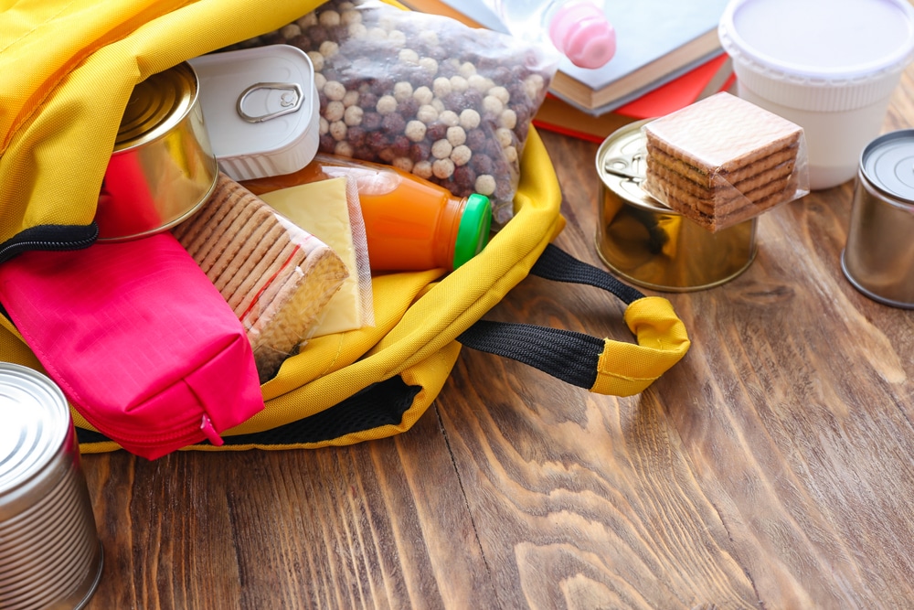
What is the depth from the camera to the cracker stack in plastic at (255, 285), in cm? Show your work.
Edge pixels: (176, 226), (307, 338)
Actual size across the line of sight: about 12.8 cm
Apparent size = sqrt((307 - 176)^2 + (338 - 226)^2) = 172 px
Focal length: about 910 px
Distance = focal length * actual size / apparent size = 910 * 12.8 / 172 = 67.7 cm
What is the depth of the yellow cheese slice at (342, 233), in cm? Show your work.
Edge pixels: (308, 183), (339, 333)
Actual size across the line of sight: about 12.4 cm
Apparent size = sqrt((339 - 308)^2 + (333 - 183)^2) = 153 px
Distance = focal length * actual size / apparent size = 910 * 12.4 / 153 = 73.8 cm
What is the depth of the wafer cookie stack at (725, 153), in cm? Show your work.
Edge pixels: (646, 159), (807, 160)
Actual size across the line of sight: about 12.8 cm
Apparent size = sqrt((807 - 646)^2 + (160 - 159)^2) = 161 px
Distance = focal length * actual size / apparent size = 910 * 12.8 / 161 = 72.3 cm
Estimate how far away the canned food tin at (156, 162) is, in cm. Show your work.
Edge pixels: (158, 73), (158, 233)
Actual size across the line of sight: about 11.3 cm
Apparent size = 233 - 73 = 160 px
Distance = focal length * actual size / apparent size = 910 * 11.3 / 160 = 64.3 cm
